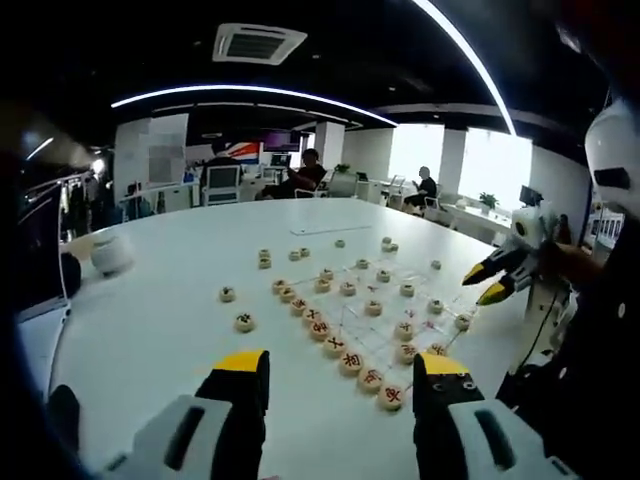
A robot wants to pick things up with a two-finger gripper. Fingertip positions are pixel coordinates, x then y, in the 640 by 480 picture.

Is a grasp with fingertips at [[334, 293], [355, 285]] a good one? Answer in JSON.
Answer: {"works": true}

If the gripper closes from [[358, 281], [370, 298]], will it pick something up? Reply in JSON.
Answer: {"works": false, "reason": "misses"}

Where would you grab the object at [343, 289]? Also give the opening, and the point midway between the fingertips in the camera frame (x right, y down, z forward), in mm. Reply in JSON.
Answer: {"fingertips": [[340, 280], [357, 300]], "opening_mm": 62, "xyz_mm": [21, 53, 351]}

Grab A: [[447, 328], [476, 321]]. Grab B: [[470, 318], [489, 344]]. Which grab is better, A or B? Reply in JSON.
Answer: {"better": "A", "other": "misses"}

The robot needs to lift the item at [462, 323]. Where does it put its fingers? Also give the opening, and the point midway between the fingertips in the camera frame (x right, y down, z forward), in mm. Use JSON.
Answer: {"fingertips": [[449, 317], [473, 329]], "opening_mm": 47, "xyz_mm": [200, 104, 280]}

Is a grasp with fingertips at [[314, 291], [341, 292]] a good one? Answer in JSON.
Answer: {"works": false, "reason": "slips"}

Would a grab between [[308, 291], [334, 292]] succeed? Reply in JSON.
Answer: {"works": false, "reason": "slips"}

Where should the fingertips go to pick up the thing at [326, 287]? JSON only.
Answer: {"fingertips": [[308, 286], [335, 288]]}

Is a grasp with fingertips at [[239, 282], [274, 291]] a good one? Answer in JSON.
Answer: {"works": false, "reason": "misses"}

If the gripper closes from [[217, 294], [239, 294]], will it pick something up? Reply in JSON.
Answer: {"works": true}

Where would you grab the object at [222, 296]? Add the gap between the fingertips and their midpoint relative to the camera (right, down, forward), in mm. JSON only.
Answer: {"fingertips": [[213, 298], [241, 293]], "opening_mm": 46, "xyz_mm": [-168, 59, 295]}

